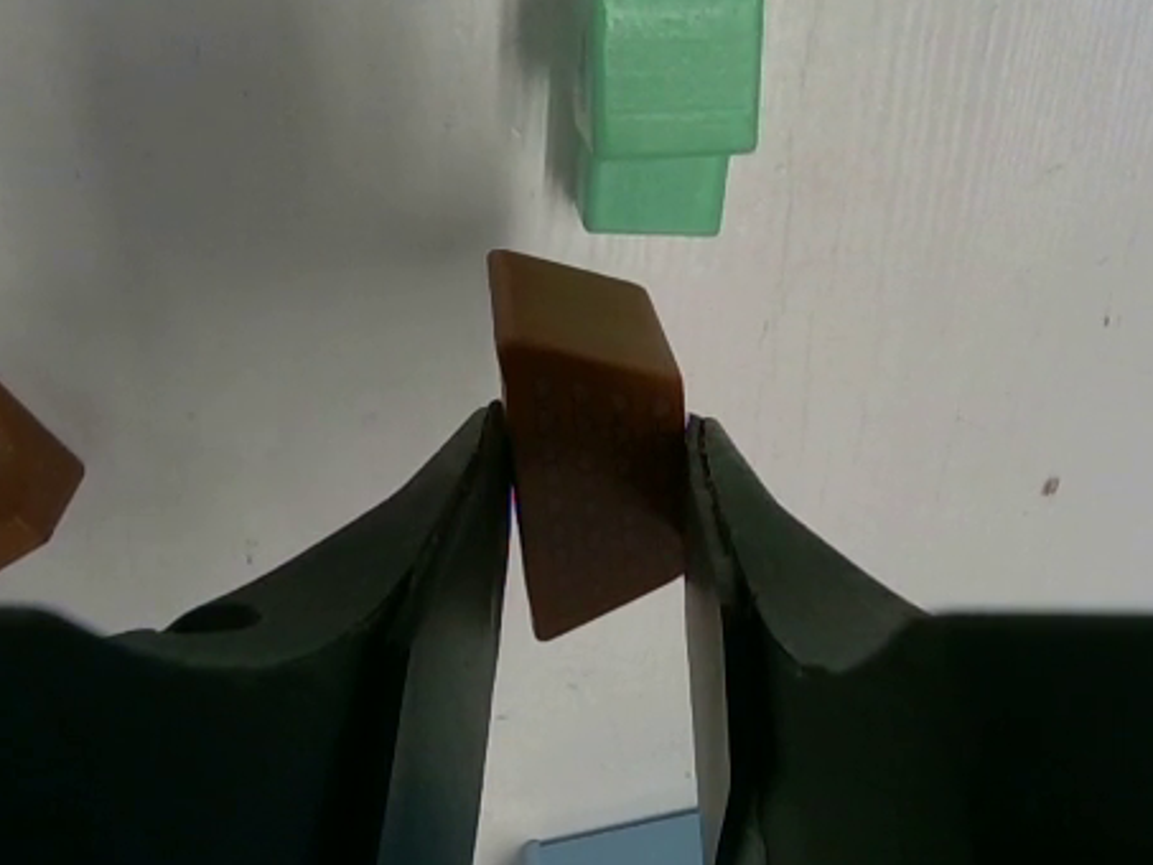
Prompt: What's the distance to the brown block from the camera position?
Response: 13.4cm

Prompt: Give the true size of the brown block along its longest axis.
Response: 5.0cm

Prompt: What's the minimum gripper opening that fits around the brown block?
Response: 2.3cm

